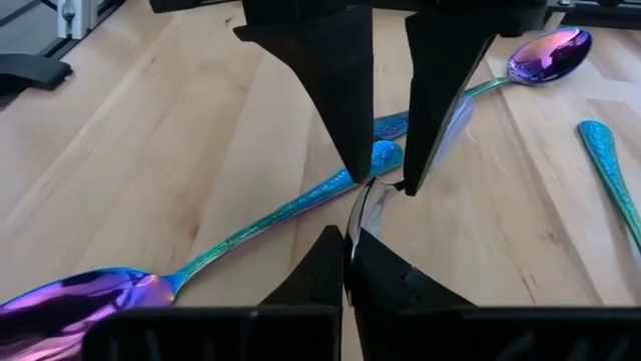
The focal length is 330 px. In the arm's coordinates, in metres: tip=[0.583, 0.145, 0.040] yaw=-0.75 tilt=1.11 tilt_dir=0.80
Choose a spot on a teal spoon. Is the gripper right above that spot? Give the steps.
Teal spoon: pixel (595, 131)
Going straight down, the gripper lands at: (339, 291)
Offset right in the image ≈ 0.172 m
Offset up in the image ≈ 0.109 m
Image right, in the arm's axes = (cos(yaw), sin(yaw)) = (cos(-0.75), sin(-0.75)) = (0.732, -0.682)
Image up, in the arm's axes = (-sin(yaw), cos(yaw)) = (0.682, 0.732)
Move = offset right × image right + offset up × image up = 0.172 × (0.732, -0.682) + 0.109 × (0.682, 0.732) = (0.200, -0.038) m
Target = tip + move = (0.583, 0.145) + (0.200, -0.038) = (0.783, 0.107) m
Distance to move = √(0.200² + (-0.038)²) = 0.204 m
Lined up (within 0.02 m)? 0.204 ≥ 0.02, so no
